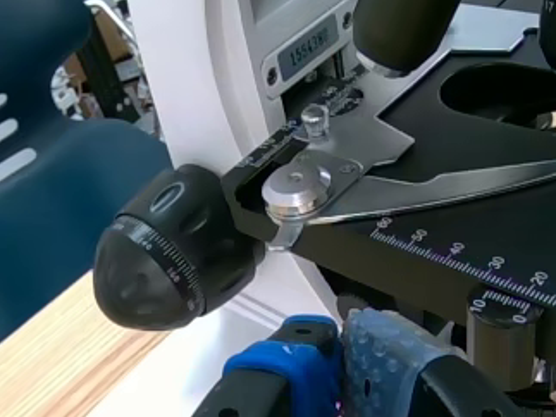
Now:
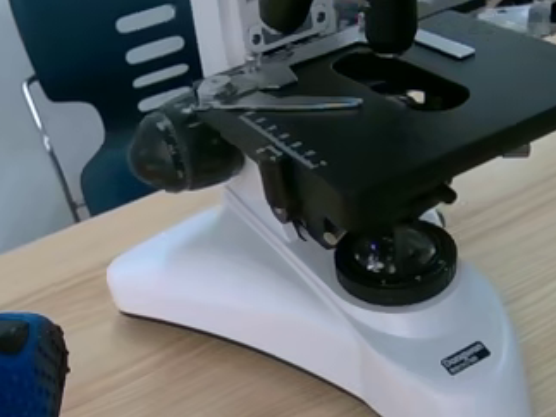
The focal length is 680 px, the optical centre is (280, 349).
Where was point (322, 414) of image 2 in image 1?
out of view
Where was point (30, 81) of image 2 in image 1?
out of view
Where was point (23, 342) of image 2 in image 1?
on the gripper
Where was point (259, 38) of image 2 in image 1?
[275, 74]
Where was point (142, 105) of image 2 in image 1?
out of view
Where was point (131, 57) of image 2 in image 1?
out of view
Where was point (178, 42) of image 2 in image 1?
out of view
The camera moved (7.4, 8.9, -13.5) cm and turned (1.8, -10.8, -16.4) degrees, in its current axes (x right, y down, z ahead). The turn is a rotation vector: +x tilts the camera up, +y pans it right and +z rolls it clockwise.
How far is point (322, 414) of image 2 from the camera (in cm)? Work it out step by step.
Match in image 1: out of view, so can't triangulate
Depth by eye ≈ 39.6 cm
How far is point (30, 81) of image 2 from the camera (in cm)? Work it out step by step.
Match in image 1: out of view, so can't triangulate
Depth by eye ≈ 116.8 cm
